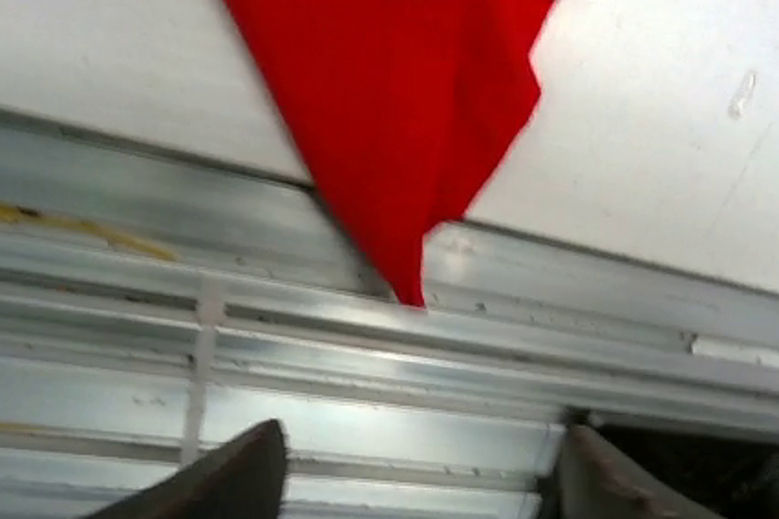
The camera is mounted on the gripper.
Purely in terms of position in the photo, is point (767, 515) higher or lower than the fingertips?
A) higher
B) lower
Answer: B
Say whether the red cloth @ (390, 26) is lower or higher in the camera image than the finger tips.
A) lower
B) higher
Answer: B
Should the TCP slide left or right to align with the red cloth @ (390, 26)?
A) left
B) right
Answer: A
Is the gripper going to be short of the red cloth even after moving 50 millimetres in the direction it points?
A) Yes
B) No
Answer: A
